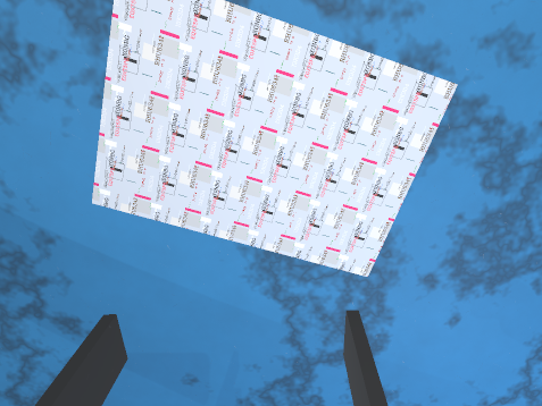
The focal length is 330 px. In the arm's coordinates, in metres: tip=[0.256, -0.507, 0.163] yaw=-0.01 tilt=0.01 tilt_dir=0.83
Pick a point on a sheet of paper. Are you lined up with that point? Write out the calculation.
Sheet of paper: pixel (257, 126)
Spot straight below the gripper: (269, 148)
Offset right in the image ~ -0.010 m
Offset up in the image ~ 0.021 m
Image right, in the arm's axes = (cos(yaw), sin(yaw)) = (cos(-0.01), sin(-0.01)) = (1.000, -0.010)
Image up, in the arm's axes = (-sin(yaw), cos(yaw)) = (0.010, 1.000)
Move = offset right * image right + offset up * image up = -0.010 * (1.000, -0.010) + 0.021 * (0.010, 1.000) = (-0.010, 0.021) m
Goal = tip + move = (0.256, -0.507) + (-0.010, 0.021) = (0.246, -0.486) m
Length of the move = sqrt((-0.010)**2 + 0.021**2) = 0.023 m
Lined up (within 0.02 m)? 0.023 >= 0.02, so no
